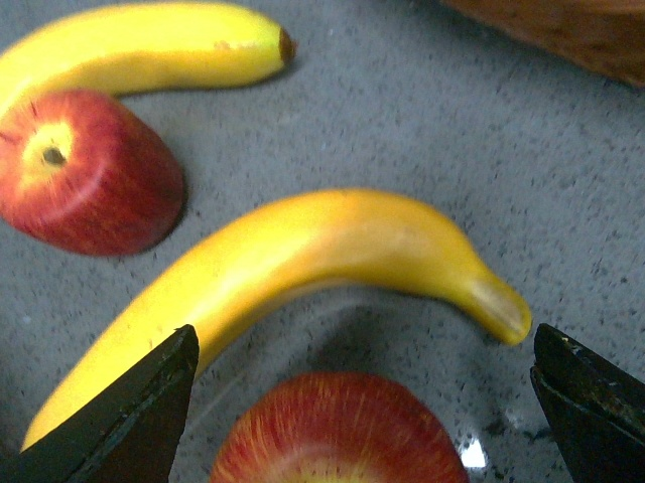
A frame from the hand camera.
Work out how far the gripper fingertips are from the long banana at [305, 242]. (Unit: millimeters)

51

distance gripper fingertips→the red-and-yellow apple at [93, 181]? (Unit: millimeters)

114

